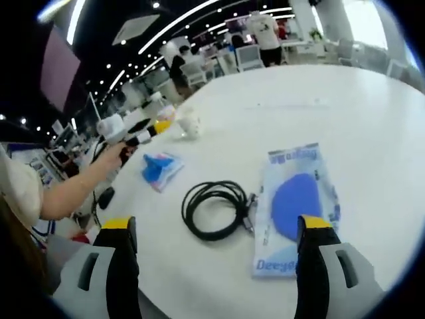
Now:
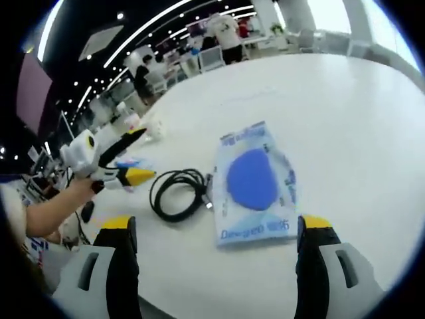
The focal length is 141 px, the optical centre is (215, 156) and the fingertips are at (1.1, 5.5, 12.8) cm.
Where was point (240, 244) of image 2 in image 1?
[277, 278]
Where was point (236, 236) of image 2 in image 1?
[273, 268]
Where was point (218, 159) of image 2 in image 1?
[265, 178]
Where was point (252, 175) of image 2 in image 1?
[299, 204]
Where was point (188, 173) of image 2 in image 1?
[227, 187]
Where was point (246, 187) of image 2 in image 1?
[291, 216]
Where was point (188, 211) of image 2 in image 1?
[225, 232]
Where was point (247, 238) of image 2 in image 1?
[284, 273]
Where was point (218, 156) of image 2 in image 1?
[265, 174]
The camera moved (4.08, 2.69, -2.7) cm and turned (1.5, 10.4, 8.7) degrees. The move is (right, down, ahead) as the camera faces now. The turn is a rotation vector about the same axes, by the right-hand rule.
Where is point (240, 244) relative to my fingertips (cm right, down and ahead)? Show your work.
In image 1: (277, 278)
Lens distortion: too large to triangulate
Depth by eye ~ 15.9 cm
Right of the camera ~ 3.4 cm
Down from the camera ~ 11.7 cm
Offset = (right, down, depth) - fingertips = (3.4, 11.7, 15.9) - (1.1, 5.5, 12.8) = (2.3, 6.2, 3.1) cm
If I closed now, would that point be between the fingertips? no
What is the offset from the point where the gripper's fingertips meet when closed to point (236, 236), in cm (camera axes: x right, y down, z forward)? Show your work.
In image 1: (273, 268)
Lens distortion: too large to triangulate
Depth by eye ~ 15.1 cm
Right of the camera ~ 2.5 cm
Down from the camera ~ 9.7 cm
Offset = (right, down, depth) - fingertips = (2.5, 9.7, 15.1) - (1.1, 5.5, 12.8) = (1.4, 4.2, 2.3) cm
If I closed now, would that point be between the fingertips? no
